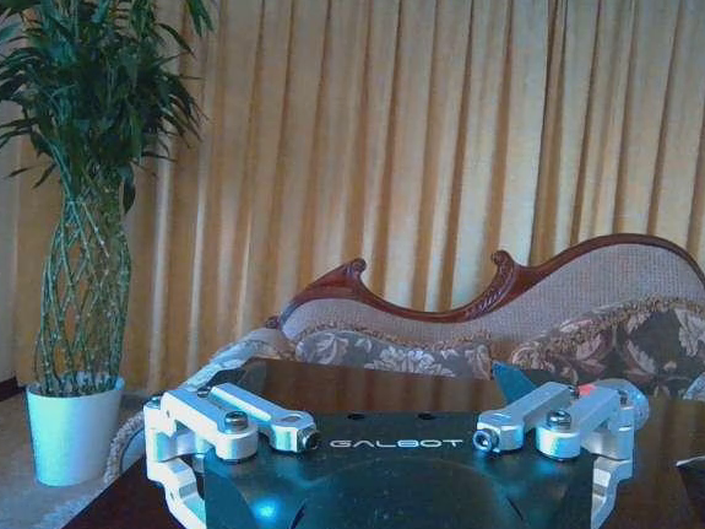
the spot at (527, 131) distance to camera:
231 cm
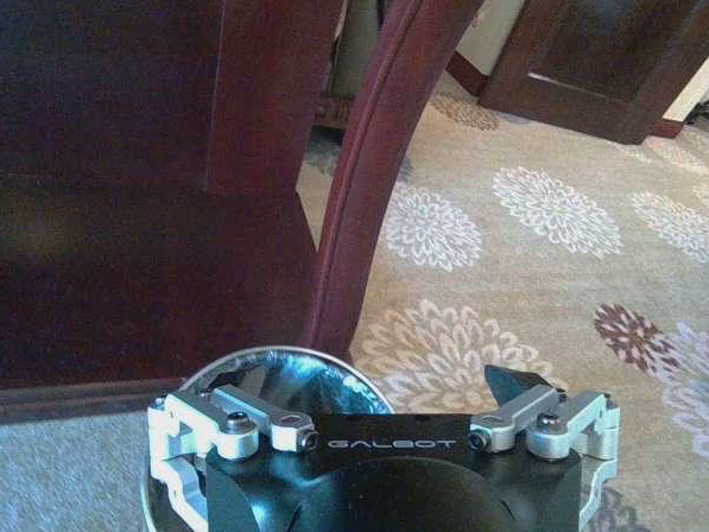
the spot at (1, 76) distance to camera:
67 cm
